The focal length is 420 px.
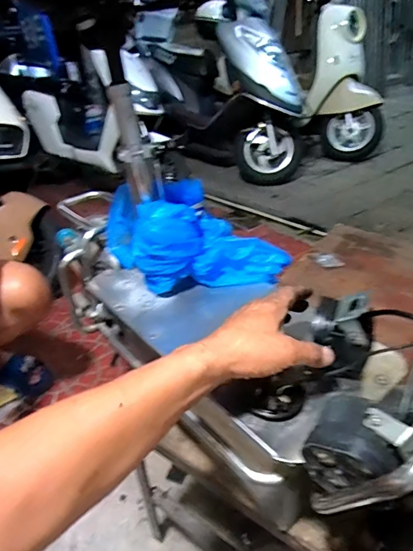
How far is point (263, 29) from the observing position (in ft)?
7.313

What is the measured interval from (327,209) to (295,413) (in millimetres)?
1893

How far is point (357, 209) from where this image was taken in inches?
84.88

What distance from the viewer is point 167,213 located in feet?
1.982

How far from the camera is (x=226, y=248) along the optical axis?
26.01 inches

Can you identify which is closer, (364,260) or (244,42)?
(364,260)

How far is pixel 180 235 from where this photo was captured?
0.609 meters

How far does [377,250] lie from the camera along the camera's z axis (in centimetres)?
102.8

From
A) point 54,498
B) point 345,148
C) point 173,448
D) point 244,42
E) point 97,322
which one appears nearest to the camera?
point 54,498

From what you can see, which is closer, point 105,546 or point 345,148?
point 105,546

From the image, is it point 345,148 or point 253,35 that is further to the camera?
point 345,148

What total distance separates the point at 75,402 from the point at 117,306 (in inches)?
12.21

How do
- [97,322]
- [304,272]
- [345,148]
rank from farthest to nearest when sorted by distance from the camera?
[345,148] → [304,272] → [97,322]

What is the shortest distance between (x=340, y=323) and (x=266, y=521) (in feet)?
0.913

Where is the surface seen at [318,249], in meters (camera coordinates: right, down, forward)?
(0.286, -0.066, 1.063)

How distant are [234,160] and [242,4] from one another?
32.49 inches

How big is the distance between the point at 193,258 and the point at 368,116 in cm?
245.4

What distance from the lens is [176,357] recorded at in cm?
38.2

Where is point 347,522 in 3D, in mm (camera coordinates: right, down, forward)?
(174, 303, 512)

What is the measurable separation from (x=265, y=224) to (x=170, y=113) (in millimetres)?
1181

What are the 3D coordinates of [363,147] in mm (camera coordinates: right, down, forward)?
(1013, -824, 2680)

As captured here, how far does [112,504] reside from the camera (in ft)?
3.024

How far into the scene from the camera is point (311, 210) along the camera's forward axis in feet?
7.304
